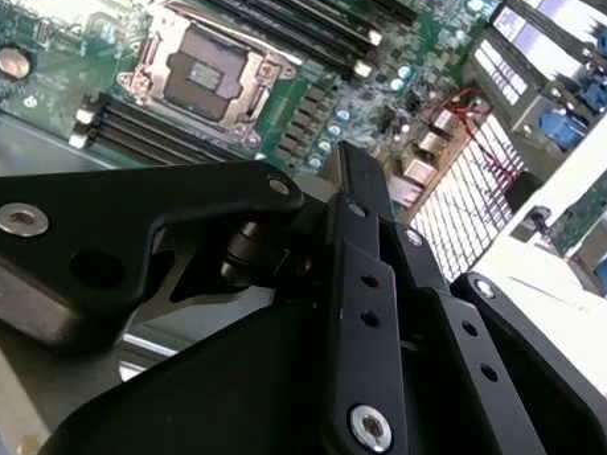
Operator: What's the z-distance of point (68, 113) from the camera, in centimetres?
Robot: Looks like 36 centimetres.
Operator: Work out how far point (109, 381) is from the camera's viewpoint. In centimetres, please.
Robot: It's about 7 centimetres away.
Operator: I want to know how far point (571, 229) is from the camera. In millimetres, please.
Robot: It's roughly 332 millimetres from the lens.
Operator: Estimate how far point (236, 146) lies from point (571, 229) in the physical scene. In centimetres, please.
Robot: Just about 23 centimetres.
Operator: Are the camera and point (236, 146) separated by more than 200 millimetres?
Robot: Yes.
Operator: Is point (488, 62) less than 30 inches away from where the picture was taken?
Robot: Yes.
